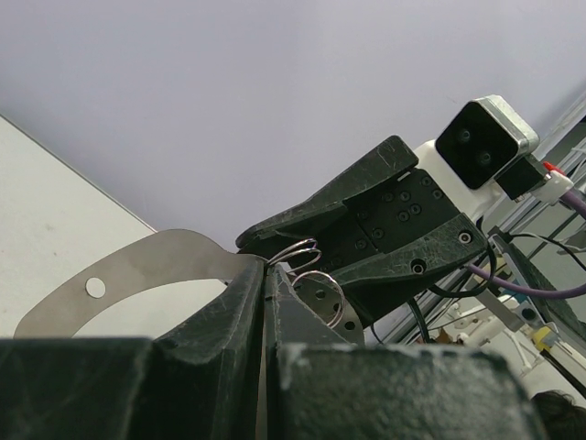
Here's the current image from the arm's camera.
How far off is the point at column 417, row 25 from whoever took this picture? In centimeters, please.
Looks like 70.3 cm.

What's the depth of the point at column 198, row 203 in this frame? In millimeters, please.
Depth: 789 mm.

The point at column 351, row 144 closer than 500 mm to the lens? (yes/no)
no

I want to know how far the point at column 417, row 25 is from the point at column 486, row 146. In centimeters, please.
roughly 57.2 cm

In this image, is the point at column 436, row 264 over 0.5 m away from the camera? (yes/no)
no

